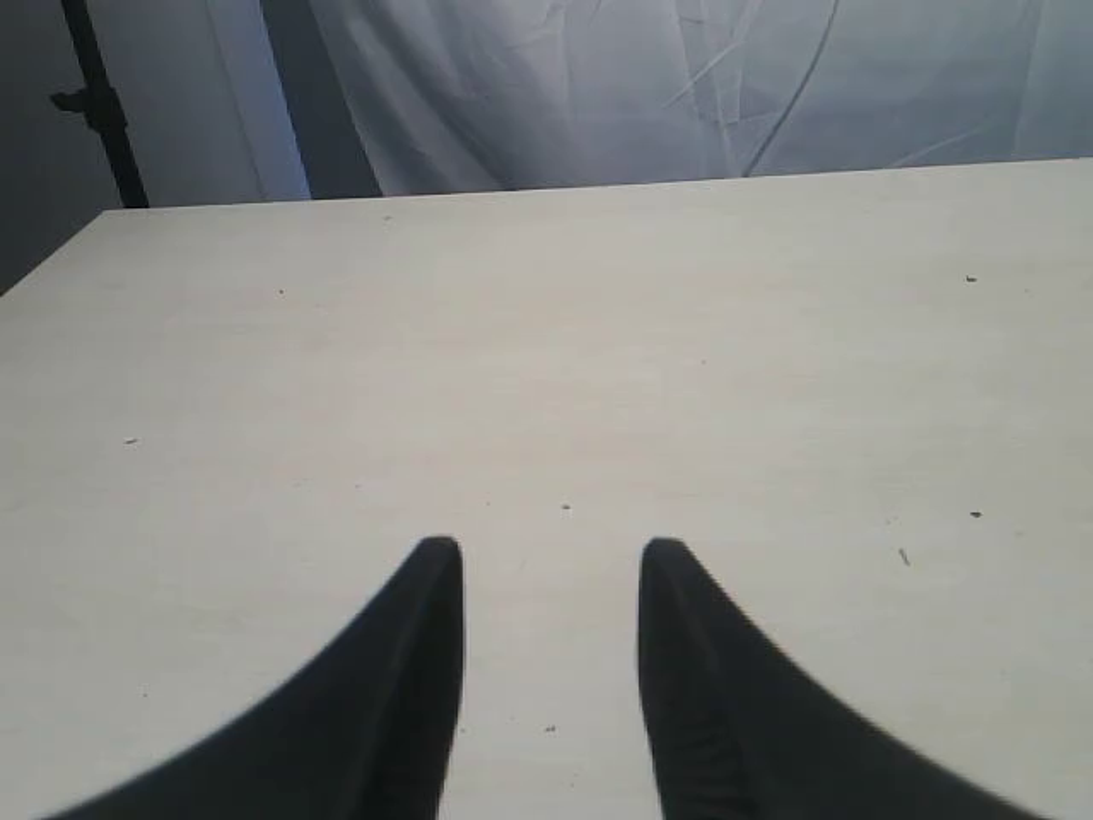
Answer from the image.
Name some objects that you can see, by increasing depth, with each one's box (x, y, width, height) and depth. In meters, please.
1. black metal stand: [51, 0, 98, 208]; 0.698 m
2. translucent plastic sheet: [311, 0, 782, 193]; 0.790 m

